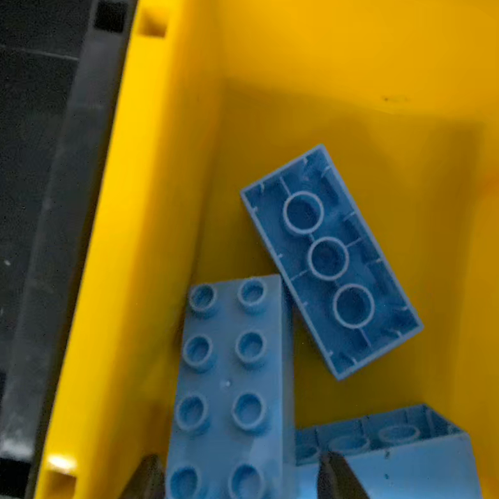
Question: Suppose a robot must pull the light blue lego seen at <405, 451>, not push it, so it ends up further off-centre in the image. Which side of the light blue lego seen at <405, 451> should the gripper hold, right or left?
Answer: right

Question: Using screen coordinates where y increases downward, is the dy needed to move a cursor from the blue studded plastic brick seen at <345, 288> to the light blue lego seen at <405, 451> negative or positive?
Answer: positive

